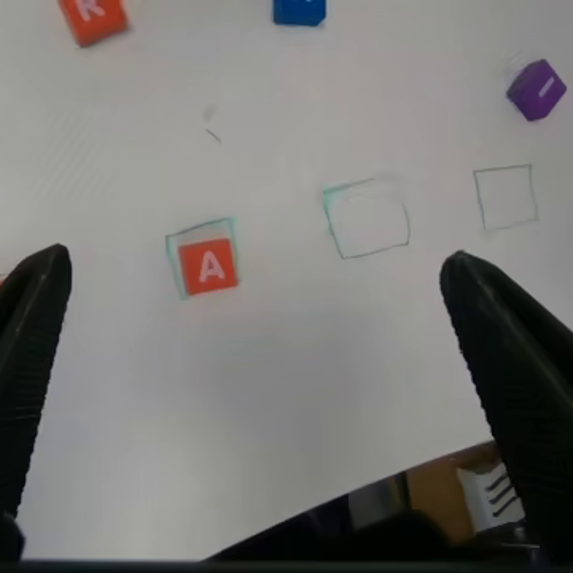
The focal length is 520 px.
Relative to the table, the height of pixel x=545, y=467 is 24.9 cm.
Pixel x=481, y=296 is 22.8 cm above the table.
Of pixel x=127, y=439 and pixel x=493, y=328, pixel x=127, y=439 is lower.
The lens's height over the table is 31.3 cm.
